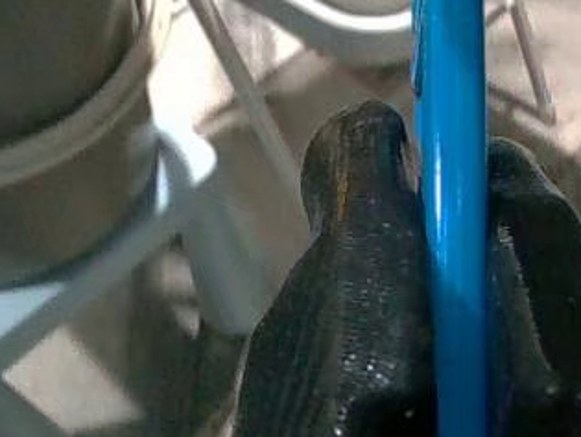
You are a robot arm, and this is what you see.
How far is the spot at [102, 196] from the spot at [65, 8]?
A) 102 millimetres
B) 54 millimetres
C) 196 millimetres
Answer: C
Tell me which of the spot at [504, 369] and the spot at [65, 8] is more distant from the lens.
A) the spot at [65, 8]
B) the spot at [504, 369]
Answer: A
Of the spot at [102, 196] and the spot at [482, 286], which one is farther from the camera?
A) the spot at [102, 196]
B) the spot at [482, 286]
Answer: A
how far away is the spot at [443, 10] from the camera in this shot
A) 318 millimetres
B) 73 millimetres
C) 119 millimetres
D) 195 millimetres
Answer: B
Guess how far the spot at [340, 297] is from the lens.
A) 60 millimetres
B) 36 millimetres
Answer: A
Quick one: depth of the spot at [421, 238]?
A) 33 millimetres
B) 68 millimetres
C) 140 millimetres
D) 16 millimetres
Answer: B
